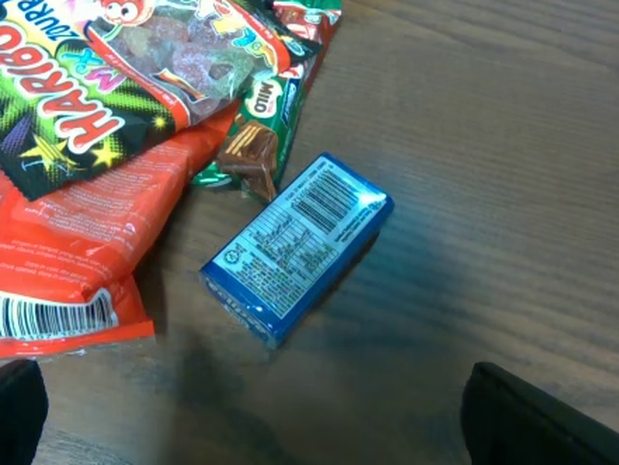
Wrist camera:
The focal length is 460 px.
physical length of the small blue box seen at [277, 267] ... 7.7 cm.
width of the small blue box seen at [277, 267] in scene ... 3.8 cm.
the small blue box seen at [277, 267] depth (from camera) ... 17.0 cm.
